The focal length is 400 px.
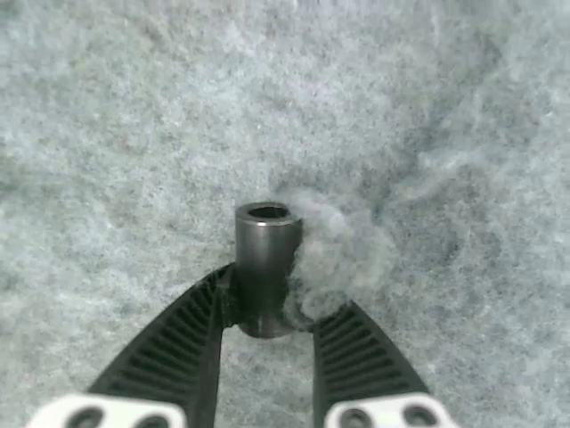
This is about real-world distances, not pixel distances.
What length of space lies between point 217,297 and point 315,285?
2.7cm

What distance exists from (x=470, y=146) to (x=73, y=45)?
131 mm

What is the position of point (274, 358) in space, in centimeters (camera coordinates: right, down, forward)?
(-0.6, 4.8, 13.4)

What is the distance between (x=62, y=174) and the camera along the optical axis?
126mm

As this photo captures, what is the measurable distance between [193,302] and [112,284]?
3.9cm

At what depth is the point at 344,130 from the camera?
0.132m

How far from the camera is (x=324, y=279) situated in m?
0.110

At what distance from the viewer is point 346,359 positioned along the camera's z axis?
0.092 m

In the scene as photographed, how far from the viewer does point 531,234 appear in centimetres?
13.9

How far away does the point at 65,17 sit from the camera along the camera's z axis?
0.406 feet

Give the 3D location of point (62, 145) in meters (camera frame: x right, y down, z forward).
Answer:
(-0.072, -0.021, 0.125)

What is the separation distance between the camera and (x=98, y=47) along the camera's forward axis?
0.125 metres

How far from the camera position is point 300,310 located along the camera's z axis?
108 mm

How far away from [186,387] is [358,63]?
0.351ft

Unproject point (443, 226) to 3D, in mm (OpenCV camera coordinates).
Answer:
(51, 4, 137)

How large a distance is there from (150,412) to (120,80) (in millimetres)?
99

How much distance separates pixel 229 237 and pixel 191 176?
0.023 metres

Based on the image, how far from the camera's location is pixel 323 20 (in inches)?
5.12
